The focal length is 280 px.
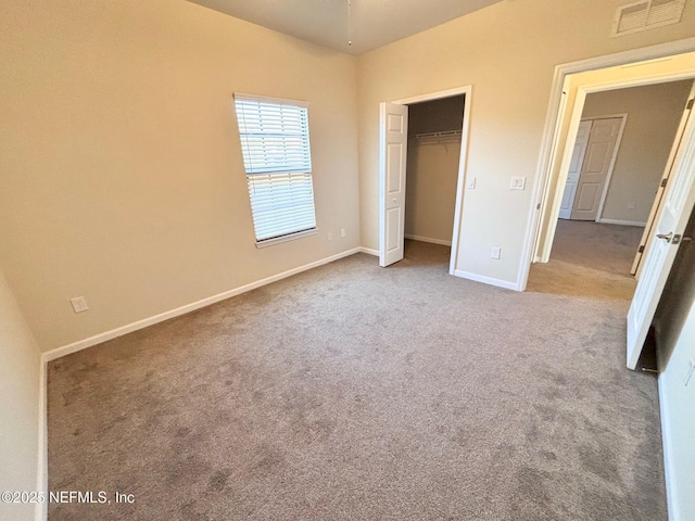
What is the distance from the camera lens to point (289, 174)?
3262 mm

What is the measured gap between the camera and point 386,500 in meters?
1.17

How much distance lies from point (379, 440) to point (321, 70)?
3.77m

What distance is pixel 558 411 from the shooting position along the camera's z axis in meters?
1.56

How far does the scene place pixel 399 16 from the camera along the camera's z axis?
2643mm

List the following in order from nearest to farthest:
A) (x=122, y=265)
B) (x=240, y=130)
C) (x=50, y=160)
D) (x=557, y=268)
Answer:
(x=50, y=160)
(x=122, y=265)
(x=240, y=130)
(x=557, y=268)

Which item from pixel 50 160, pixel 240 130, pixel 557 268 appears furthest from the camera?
pixel 557 268

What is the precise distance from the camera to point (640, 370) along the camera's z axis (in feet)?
5.99

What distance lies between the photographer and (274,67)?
2.91 m

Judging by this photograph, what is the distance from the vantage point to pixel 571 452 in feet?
4.41

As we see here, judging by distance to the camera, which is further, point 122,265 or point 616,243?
point 616,243

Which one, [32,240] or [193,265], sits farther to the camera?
[193,265]

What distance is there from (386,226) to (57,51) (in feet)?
10.5

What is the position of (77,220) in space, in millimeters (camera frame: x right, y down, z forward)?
(-2058, -302, 2102)

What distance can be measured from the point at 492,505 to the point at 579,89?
420 cm

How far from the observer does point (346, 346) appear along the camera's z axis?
7.15ft

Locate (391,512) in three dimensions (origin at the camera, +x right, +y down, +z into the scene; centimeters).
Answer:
(18, 104, 113)

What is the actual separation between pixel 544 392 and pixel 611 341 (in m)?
0.96

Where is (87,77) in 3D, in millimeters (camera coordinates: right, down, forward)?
(-1866, -1313, 1978)

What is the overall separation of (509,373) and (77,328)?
3.31 m

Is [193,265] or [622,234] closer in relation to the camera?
[193,265]

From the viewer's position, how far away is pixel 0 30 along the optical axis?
1.68m

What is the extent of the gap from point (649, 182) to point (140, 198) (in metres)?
8.22
